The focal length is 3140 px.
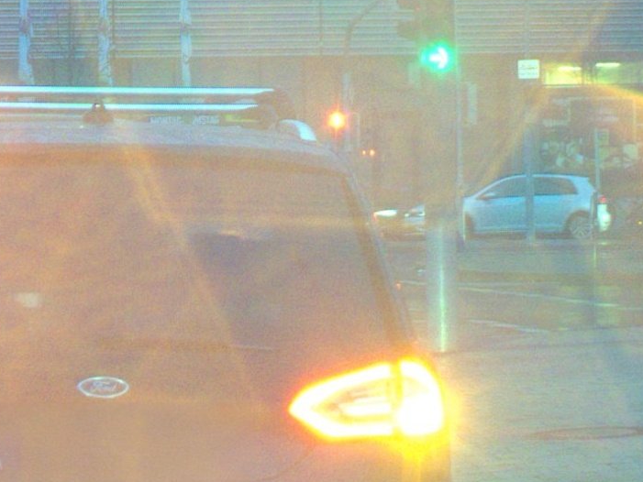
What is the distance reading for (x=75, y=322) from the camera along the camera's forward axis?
716 cm

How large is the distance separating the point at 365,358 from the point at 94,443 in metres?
0.65

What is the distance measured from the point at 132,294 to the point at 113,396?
0.77 ft

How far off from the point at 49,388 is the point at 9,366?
0.11 m

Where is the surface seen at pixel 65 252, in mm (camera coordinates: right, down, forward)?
(-586, 25, 7172)

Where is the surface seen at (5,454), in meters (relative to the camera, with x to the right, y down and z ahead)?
(-0.71, 0.48, 7.06)

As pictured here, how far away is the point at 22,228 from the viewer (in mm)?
7130

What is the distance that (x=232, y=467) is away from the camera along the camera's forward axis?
23.4ft

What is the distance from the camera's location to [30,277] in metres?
7.13

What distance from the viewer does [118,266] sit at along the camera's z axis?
23.4 ft

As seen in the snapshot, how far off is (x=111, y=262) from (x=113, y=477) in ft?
1.59

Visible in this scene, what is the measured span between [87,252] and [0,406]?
1.33 ft

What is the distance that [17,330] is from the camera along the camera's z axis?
734 cm

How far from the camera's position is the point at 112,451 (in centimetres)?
716

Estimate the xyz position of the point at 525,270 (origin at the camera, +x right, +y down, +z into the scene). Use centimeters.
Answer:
(47, 7, 723)

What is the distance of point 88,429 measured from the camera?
282 inches

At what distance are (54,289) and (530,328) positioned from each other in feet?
3.61

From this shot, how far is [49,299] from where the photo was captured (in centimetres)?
713
